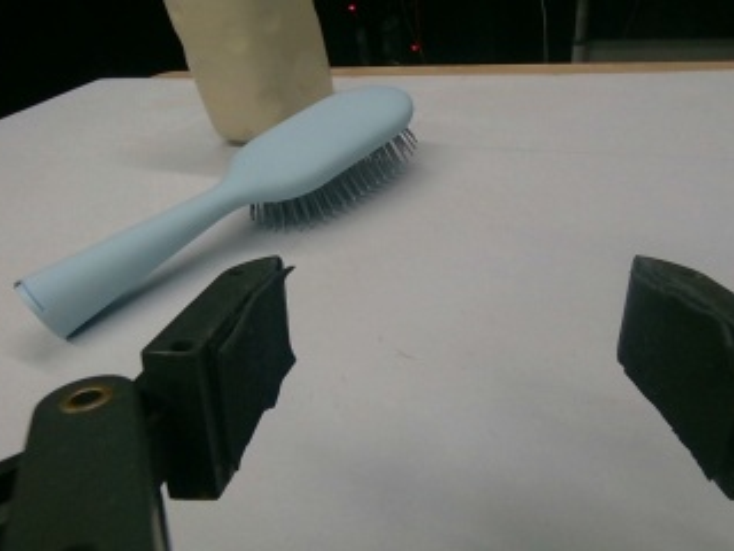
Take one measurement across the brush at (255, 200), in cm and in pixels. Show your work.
True size ≈ 20.4 cm
Endpoints: (48, 326), (411, 106)
Size in pixels = √((411 − 48)² + (326 − 106)²) = 424 px
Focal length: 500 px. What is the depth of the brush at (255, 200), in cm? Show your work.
Depth = focal length × true size ÷ size in pixels = 500 × 20.4 ÷ 424 = 24.1 cm
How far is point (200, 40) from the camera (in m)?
0.330
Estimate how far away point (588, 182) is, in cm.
26.6
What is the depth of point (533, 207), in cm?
25.4
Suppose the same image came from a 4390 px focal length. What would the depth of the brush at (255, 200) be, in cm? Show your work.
Depth = focal length × true size ÷ size in pixels = 4390 × 20.4 ÷ 424 = 211.2 cm
